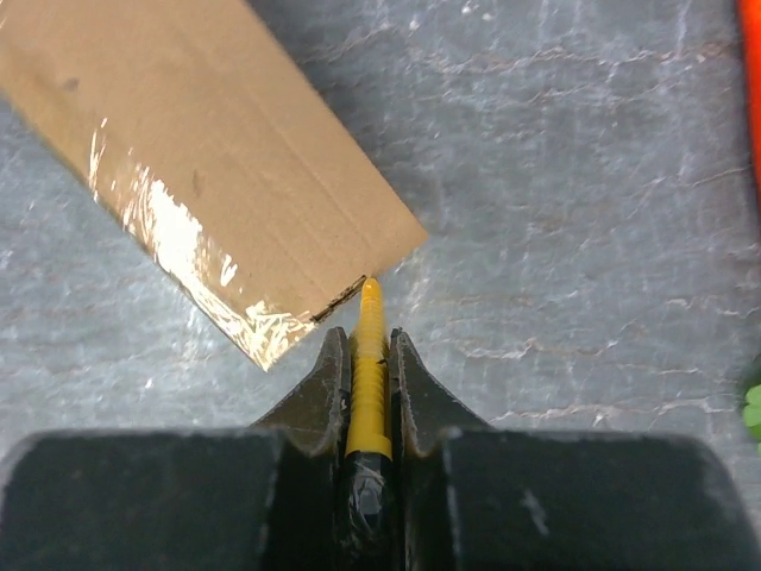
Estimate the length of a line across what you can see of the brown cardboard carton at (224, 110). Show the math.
Real span ≈ 8.8 cm
Endpoints: (111, 209), (286, 56)
Span in pixels = sqrt((286 - 111)^2 + (209 - 56)^2) = 232 px
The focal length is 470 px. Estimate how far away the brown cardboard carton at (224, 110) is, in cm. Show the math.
Distance from the camera = focal length * real span / span in pixels = 470 * 8.8 / 232 = 17.8 cm
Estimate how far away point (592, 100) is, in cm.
22.9
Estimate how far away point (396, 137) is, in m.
0.229
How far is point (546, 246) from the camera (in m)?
0.244
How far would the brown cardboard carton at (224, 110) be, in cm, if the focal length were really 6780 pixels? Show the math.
Distance from the camera = focal length * real span / span in pixels = 6780 * 8.8 / 232 = 257.2 cm
